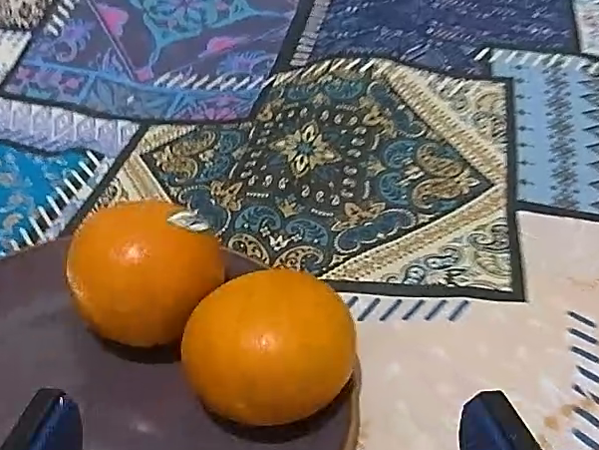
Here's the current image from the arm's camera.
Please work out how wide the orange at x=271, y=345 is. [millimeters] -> 61 millimeters
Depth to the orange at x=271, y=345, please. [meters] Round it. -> 0.21 meters
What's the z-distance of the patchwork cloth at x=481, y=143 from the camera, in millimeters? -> 349 millimeters
